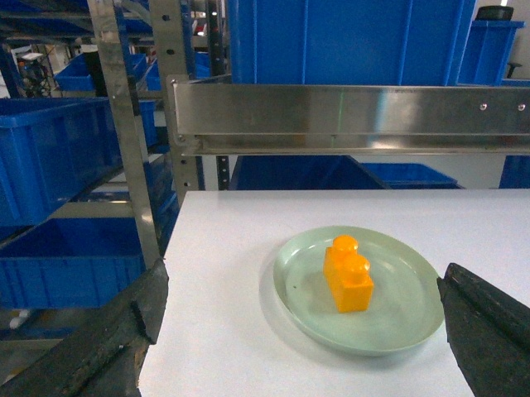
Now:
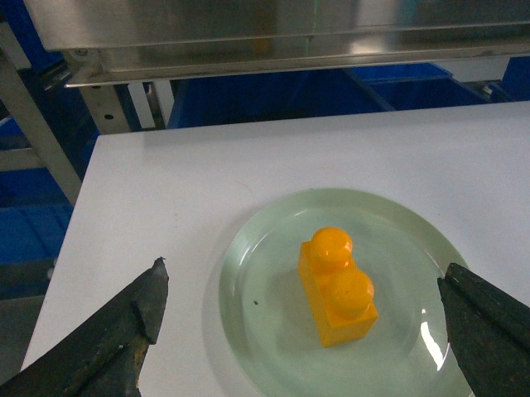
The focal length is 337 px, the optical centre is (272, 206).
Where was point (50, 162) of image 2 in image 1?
[138, 214]
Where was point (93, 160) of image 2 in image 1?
[183, 205]
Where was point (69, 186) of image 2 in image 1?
[145, 235]
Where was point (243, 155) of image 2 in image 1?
[286, 208]
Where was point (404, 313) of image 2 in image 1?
[394, 300]
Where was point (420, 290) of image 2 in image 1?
[406, 289]
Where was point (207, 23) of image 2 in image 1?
[273, 124]
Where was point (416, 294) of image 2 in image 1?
[403, 290]
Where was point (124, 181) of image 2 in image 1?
[205, 218]
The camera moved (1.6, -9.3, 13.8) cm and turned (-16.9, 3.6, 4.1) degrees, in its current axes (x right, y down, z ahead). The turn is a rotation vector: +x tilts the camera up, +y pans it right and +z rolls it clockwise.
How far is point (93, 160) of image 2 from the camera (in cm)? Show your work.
Match in image 1: (183, 205)
Lens distortion: small
With the camera's turn undone = (183, 205) rotated by (16.9, -3.6, -4.1) degrees = (152, 109)
Shift in x = 152 - 93 = 59 px
Pixels from centre = 152 - 272 = -120 px
Depth = (focal length * move right - pixels from centre * move ahead) / shift = (337 * 1.6 - (-120) * 13.8) / 59 = (539.2 - (-1656)) / 59 = 2195.2 / 59 = 37.2 cm
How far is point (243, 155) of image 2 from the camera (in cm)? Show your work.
Match in image 1: (286, 208)
Lens distortion: small
With the camera's turn undone = (286, 208) rotated by (16.9, -3.6, -4.1) degrees = (261, 106)
Shift in y = 106 - 155 = -49 px
Pixels from centre = 106 - 206 = -100 px
Depth = (focal length * move down - pixels from centre * move ahead) / shift = (337 * (-9.3) - (-100) * 13.8) / (-49) = (-3134.1 - (-1380)) / (-49) = -1754.1 / (-49) = 35.8 cm
